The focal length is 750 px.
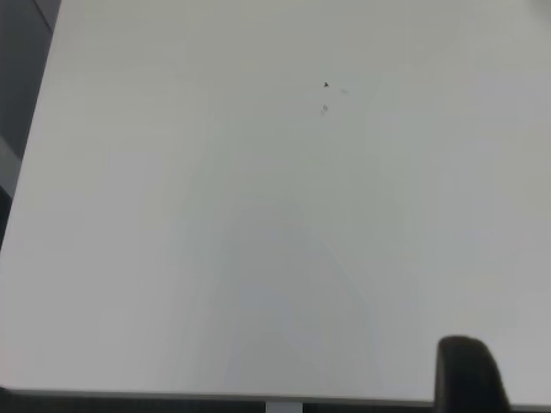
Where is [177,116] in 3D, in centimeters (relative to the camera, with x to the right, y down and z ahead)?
(-7.4, -6.8, 57.8)

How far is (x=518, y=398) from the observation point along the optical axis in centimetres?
45.7

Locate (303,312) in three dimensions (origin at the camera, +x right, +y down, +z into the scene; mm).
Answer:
(18, 71, 498)

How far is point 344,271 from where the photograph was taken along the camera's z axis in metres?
0.507

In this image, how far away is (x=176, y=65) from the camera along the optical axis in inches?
23.59

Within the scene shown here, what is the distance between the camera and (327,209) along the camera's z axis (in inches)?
20.82

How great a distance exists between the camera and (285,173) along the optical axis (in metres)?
0.546

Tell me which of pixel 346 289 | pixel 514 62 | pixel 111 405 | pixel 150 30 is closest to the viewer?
pixel 346 289

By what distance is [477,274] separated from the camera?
1.623ft

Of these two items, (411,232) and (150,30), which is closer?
(411,232)

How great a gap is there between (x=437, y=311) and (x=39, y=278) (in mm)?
271

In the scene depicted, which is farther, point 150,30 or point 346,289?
point 150,30

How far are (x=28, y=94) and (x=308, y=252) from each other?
1.461 feet

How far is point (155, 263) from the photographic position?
1.727 feet

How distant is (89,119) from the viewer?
0.585m

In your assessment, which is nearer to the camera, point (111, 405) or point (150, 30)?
point (150, 30)

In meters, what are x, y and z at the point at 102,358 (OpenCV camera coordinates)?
(-0.112, 0.099, 0.500)

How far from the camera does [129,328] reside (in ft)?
1.664

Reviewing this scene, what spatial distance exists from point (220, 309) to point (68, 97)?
0.707ft

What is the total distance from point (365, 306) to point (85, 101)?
0.271m

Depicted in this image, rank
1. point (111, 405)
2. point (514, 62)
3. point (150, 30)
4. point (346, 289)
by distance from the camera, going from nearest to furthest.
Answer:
point (346, 289) < point (514, 62) < point (150, 30) < point (111, 405)

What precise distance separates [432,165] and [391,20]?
0.440 ft

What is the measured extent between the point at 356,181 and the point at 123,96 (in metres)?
0.194
